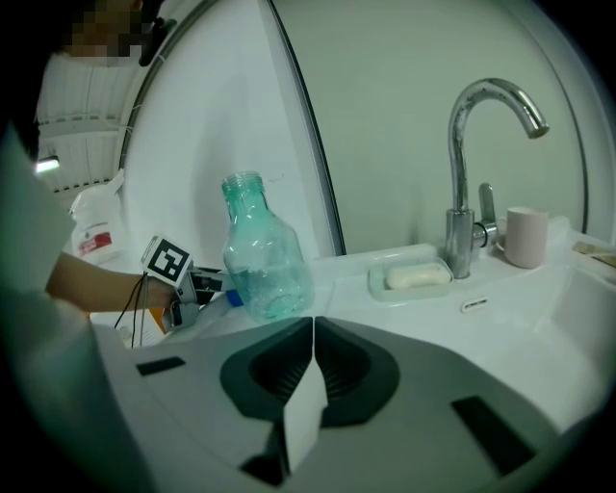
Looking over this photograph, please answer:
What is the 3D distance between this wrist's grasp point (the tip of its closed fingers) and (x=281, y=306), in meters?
0.13

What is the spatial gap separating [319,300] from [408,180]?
371 mm

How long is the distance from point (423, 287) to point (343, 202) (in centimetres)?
29.9

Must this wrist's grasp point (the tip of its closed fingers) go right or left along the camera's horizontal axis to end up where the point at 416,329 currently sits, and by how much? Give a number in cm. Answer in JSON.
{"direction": "right", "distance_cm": 14.5}

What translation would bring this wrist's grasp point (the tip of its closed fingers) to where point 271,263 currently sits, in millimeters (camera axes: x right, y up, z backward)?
(-50, 26, -104)

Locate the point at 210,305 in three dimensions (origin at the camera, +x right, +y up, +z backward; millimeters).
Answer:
(-215, -131, -264)

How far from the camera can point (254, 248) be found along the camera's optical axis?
199 millimetres

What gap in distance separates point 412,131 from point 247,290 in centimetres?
53.0

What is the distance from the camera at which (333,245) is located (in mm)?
414

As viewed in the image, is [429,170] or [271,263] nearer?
[271,263]

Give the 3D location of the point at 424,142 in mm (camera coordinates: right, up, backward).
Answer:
(305, 273, -276)

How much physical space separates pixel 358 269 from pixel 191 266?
317 mm

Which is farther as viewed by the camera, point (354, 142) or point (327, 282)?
point (354, 142)

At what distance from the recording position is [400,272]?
0.19m

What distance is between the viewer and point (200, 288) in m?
0.23

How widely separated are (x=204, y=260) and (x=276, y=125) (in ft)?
1.80

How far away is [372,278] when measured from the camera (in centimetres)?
23.1

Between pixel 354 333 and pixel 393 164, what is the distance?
414 millimetres

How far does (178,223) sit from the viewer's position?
533 millimetres

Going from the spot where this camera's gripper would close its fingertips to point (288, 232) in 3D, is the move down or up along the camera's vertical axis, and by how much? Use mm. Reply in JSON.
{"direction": "up", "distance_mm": 73}

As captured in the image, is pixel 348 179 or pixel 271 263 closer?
pixel 271 263

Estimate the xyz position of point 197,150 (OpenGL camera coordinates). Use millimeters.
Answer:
(-388, 326, -374)

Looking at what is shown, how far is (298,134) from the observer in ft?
0.97

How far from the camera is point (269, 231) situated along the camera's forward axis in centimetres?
21.1

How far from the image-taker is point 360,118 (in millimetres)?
315
